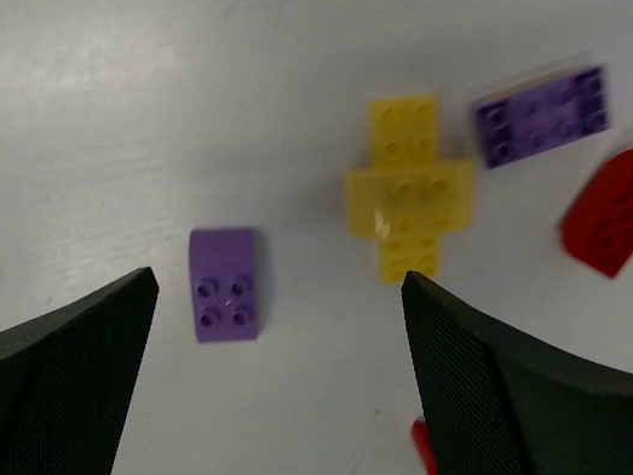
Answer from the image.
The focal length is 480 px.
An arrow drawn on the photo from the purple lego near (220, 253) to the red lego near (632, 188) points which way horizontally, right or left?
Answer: Right.
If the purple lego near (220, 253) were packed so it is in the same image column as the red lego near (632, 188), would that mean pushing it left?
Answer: No.
